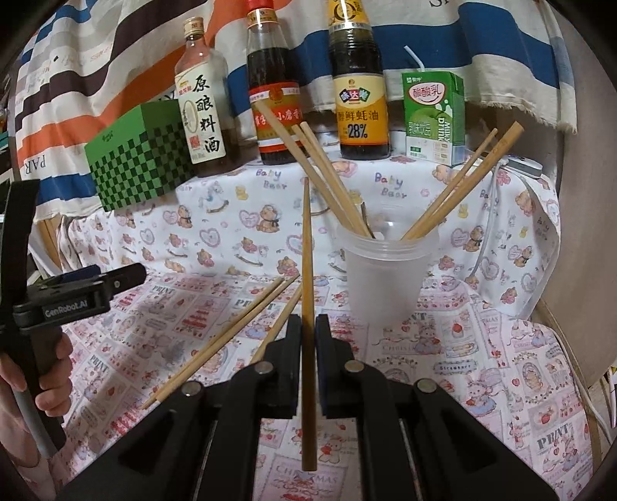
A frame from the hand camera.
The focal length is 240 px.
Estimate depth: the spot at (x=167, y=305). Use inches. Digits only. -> 12
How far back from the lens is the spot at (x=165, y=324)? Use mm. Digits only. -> 260
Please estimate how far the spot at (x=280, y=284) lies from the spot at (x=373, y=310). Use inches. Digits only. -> 5
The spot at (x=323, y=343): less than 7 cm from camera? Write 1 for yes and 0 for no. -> 0
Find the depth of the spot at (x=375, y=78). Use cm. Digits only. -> 18
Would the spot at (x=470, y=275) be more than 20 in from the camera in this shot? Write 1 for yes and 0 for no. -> 0
